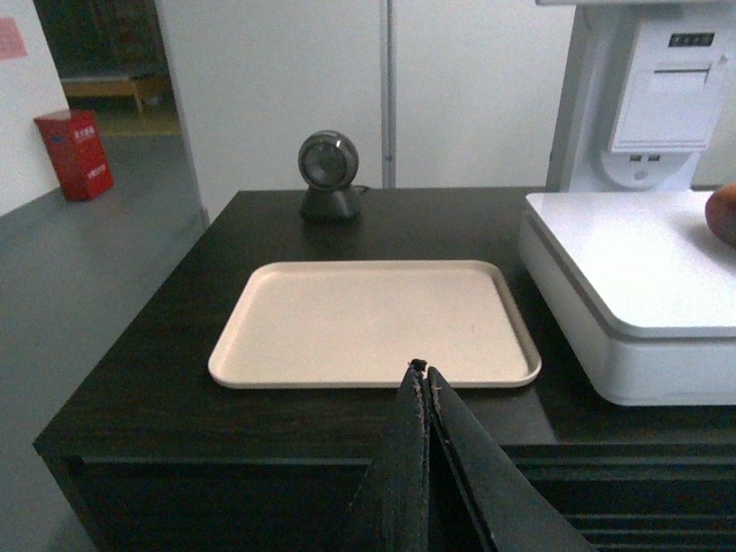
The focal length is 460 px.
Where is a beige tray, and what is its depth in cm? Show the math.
Location: (311, 324)
Edge pixels: (226, 325), (523, 323)
Apparent size = √((523 − 226)² + (325 − 323)²) = 297 px
Real size ≈ 30.2 cm
Distance = focal length × real size / apparent size = 460 × 30.2 / 297 = 46.8 cm
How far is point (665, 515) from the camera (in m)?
0.366
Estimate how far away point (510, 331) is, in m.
0.464
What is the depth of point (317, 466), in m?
0.355
